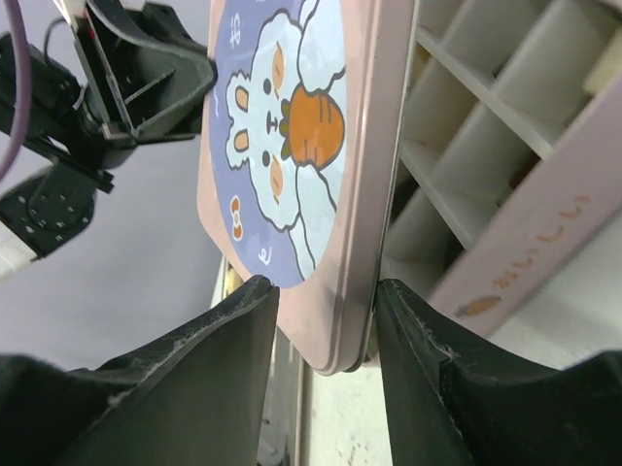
Q: Robot, how far are your fingertips from the lid at (302, 109) (millimeters)? Leave out the unit.
A: 64
